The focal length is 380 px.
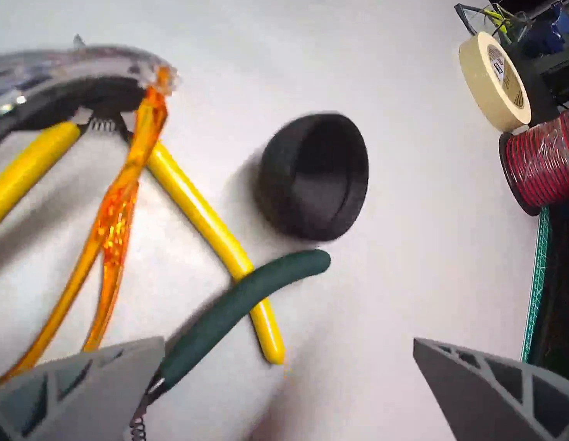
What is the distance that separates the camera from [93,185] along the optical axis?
139 mm

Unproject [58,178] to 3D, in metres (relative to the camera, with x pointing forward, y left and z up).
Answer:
(0.132, 0.082, 0.016)

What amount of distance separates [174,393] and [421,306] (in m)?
0.160

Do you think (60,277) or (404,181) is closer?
(60,277)

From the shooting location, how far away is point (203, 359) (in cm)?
14.2

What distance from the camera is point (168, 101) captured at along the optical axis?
0.168 metres

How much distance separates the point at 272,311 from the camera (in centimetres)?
16.6

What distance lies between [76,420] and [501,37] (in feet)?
2.034

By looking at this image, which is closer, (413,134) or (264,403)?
(264,403)

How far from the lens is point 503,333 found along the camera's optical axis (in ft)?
0.919

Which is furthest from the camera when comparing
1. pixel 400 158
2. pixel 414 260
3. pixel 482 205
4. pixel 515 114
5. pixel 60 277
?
pixel 515 114

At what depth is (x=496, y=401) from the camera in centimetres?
7.0

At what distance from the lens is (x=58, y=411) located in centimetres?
6.3

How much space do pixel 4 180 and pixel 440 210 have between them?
0.858 feet

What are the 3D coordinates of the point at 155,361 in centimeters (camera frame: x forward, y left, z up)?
(10.0, 3.6, -3.8)

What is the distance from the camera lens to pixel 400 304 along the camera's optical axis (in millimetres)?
217

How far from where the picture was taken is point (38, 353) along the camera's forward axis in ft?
0.361

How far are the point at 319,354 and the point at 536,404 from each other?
0.114 metres

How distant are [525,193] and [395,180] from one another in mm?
211

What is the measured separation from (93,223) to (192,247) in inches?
1.52

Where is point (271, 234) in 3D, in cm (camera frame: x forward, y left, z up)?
(17.9, 0.6, -0.6)

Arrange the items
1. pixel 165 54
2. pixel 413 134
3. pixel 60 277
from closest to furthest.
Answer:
pixel 60 277
pixel 165 54
pixel 413 134

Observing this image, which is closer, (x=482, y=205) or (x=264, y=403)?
(x=264, y=403)
